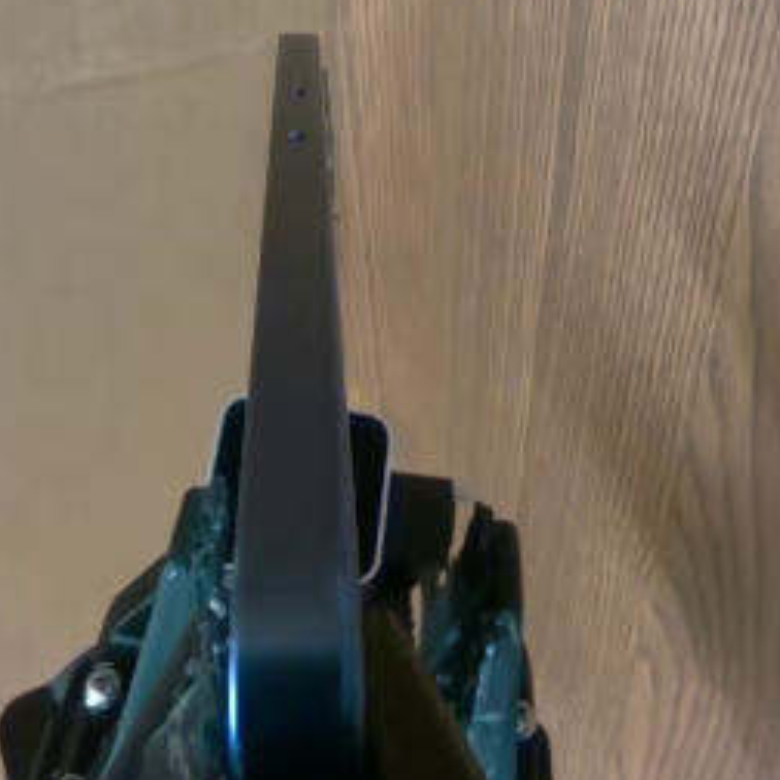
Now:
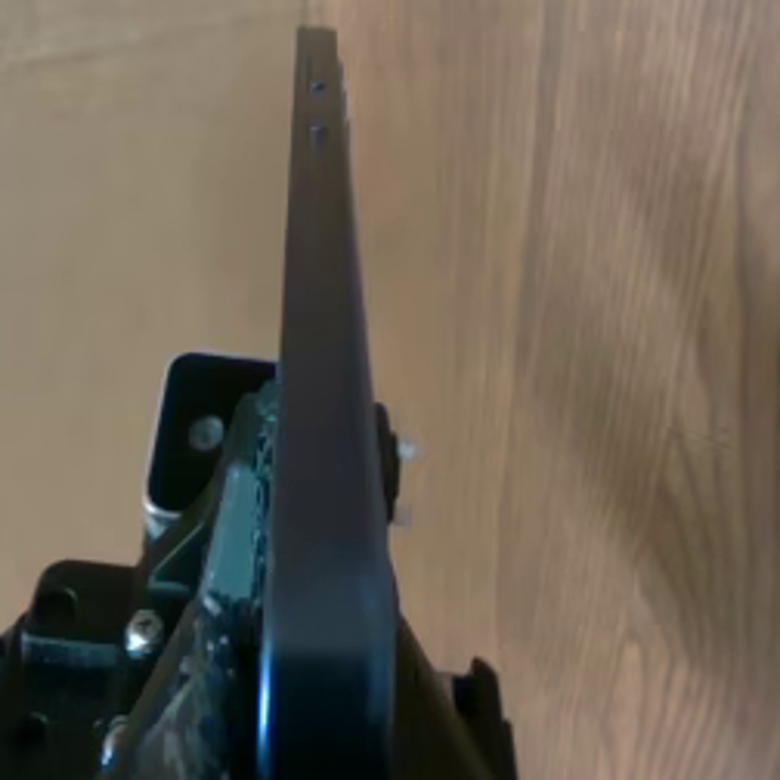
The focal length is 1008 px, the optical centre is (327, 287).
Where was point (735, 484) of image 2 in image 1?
[745, 506]
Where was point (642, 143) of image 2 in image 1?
[659, 176]
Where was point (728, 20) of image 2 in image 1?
[744, 61]
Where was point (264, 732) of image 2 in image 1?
on the gripper
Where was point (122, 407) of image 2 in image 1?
[148, 420]
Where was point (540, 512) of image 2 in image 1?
[554, 530]
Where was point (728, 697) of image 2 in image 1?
[737, 714]
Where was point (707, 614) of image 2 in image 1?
[717, 632]
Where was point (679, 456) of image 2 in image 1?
[691, 478]
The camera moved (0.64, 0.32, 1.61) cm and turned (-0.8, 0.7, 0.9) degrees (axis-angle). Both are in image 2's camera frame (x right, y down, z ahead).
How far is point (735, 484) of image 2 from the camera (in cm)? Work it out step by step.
In image 1: (745, 506)
Lens distortion: small
Corrected for the turn = (745, 506) rotated by (0.8, -0.7, -0.9) degrees = (733, 484)
Disparity in x = 733 - 735 = -2 px, too small to triangulate
Estimated depth ~ 40.5 cm
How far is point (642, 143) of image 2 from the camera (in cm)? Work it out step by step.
In image 1: (659, 176)
Lens distortion: small
Corrected for the turn = (659, 176) rotated by (0.8, -0.7, -0.9) degrees = (644, 157)
Disparity in y = 157 - 143 = 14 px
Pixels from centre = 157 - 287 = -130 px
Depth = (focal length * move down - pixels from centre * move ahead) / disparity = (1008 * 0.32 - (-130) * 1.61) / 14 = (322.56 - (-209.3)) / 14 = 531.86 / 14 = 38.0 cm
